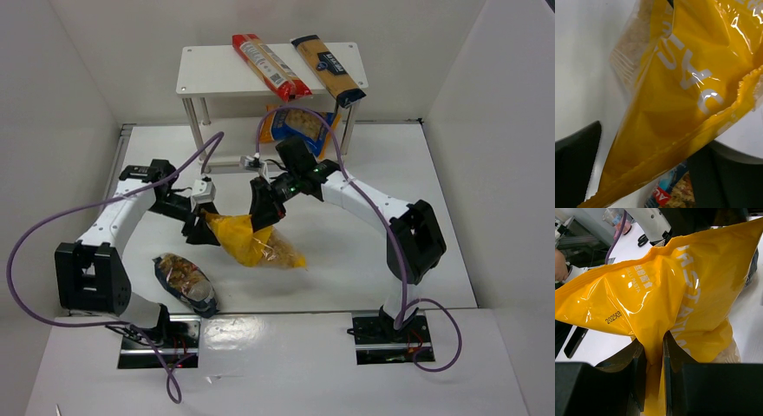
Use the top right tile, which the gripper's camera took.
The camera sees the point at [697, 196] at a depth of 0.11 m.
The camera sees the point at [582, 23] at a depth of 0.33 m.
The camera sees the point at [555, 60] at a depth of 0.30 m.
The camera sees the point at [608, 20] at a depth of 0.35 m.
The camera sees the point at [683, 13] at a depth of 0.09 m.
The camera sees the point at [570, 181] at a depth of 0.09 m.
